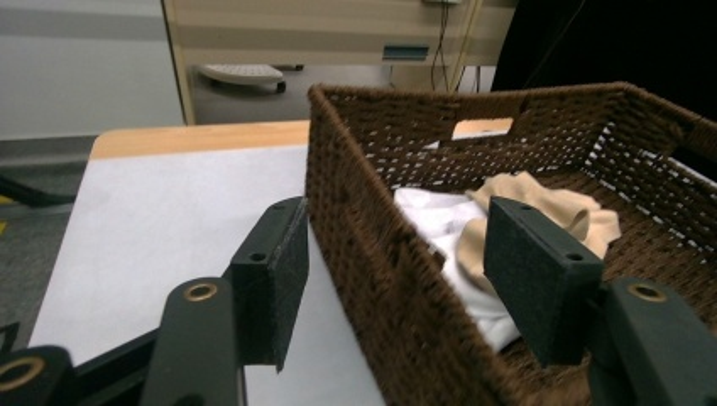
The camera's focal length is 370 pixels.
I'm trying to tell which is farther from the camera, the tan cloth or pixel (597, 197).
Pixel (597, 197).

